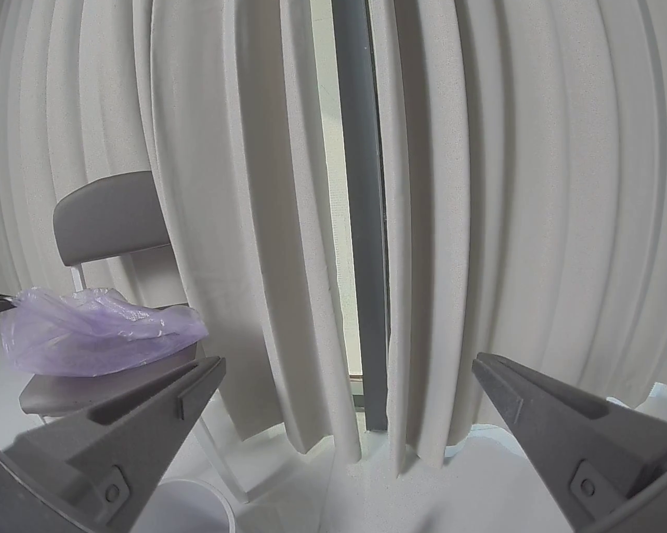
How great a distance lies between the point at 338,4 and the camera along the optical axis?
378 mm

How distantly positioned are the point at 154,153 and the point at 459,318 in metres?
0.69

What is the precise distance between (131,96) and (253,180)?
553 millimetres

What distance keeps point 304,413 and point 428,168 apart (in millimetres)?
624

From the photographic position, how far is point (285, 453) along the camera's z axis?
71.6 cm

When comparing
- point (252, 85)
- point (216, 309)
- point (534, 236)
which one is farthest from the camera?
point (216, 309)

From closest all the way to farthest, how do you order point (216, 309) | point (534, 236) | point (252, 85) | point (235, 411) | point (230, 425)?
1. point (252, 85)
2. point (534, 236)
3. point (216, 309)
4. point (235, 411)
5. point (230, 425)

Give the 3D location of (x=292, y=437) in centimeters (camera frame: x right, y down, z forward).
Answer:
(-11.1, 46.2, 67.4)

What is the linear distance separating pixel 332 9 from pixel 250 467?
1136 mm

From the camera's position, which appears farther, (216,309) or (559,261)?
(216,309)

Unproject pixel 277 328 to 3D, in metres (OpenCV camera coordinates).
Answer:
(-0.113, 0.125, 0.541)

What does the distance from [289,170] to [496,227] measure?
0.39m

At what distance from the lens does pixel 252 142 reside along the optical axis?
16.04 inches

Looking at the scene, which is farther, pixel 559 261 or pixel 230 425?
pixel 230 425

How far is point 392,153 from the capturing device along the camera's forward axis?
0.34 m

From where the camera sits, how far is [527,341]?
0.51 meters

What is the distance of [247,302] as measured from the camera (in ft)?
2.09

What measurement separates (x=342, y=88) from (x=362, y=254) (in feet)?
1.13

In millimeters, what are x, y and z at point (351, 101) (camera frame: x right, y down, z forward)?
(33, -315, 456)

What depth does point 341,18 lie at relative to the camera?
0.39 meters

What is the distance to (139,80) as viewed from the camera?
44.4cm

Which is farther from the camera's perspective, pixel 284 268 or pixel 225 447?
pixel 225 447

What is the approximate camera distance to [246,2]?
31.7 cm
